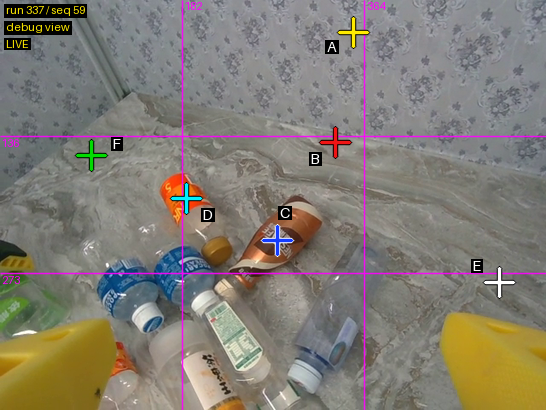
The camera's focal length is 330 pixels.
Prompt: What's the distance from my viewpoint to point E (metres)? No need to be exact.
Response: 0.40 m

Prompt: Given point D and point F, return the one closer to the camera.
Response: Point D

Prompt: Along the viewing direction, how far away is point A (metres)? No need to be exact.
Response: 0.50 m

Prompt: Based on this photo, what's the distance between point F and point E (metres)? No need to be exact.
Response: 0.73 m

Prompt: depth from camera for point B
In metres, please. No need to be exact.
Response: 0.61 m

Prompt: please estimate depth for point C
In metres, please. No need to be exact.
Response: 0.42 m

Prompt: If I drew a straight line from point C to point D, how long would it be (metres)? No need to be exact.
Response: 0.15 m

